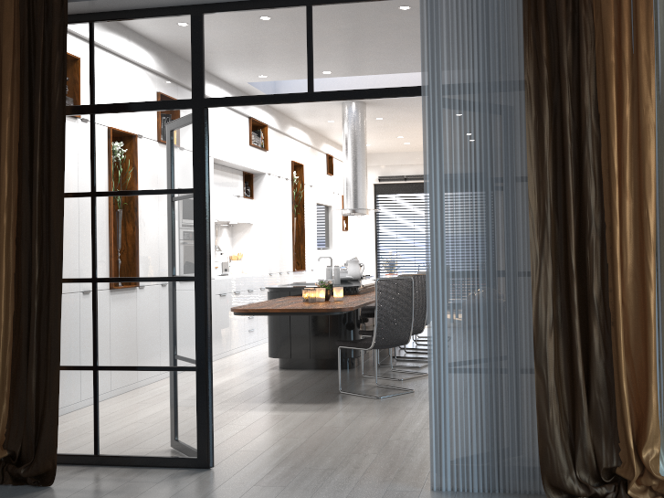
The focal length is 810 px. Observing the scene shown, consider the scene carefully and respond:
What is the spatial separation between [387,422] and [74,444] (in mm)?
2144

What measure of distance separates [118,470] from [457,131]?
2.74 m

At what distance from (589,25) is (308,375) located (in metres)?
5.17

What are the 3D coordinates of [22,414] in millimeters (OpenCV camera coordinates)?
(-1727, 923, 4652)

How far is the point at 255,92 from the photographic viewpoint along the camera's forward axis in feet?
15.4

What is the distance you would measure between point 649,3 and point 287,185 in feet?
29.4

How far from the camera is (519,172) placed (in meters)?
4.07

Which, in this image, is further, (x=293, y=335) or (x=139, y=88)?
(x=293, y=335)

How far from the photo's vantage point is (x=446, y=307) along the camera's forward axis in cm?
416

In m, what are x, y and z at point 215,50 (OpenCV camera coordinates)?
(-0.68, -1.16, 4.75)

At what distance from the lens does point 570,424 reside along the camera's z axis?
12.8 feet

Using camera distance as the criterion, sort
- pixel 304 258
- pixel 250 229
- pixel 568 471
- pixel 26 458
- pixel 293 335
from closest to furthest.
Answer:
pixel 568 471
pixel 26 458
pixel 293 335
pixel 250 229
pixel 304 258

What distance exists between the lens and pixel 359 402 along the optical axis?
6.68m

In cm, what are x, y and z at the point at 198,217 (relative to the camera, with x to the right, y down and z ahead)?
(-77, -19, 476)

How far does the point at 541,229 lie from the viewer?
3.92 m

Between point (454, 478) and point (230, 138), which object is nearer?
point (454, 478)

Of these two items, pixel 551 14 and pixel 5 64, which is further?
pixel 5 64

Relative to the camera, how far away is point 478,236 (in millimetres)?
4116

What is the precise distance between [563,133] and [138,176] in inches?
97.6

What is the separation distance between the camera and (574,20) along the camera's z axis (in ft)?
13.1

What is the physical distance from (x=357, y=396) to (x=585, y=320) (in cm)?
334

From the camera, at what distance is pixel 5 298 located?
4666 mm

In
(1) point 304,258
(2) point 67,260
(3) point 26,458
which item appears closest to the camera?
(3) point 26,458
